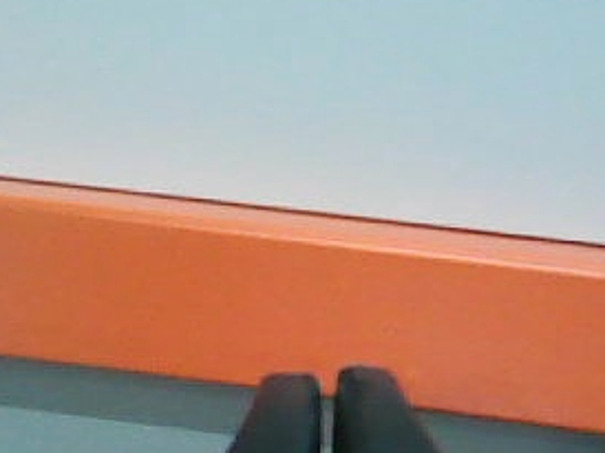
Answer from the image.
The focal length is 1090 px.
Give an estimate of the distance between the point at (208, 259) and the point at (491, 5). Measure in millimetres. 69 millimetres
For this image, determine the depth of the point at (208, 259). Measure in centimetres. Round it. 20 centimetres
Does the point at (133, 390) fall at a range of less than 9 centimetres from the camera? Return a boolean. False
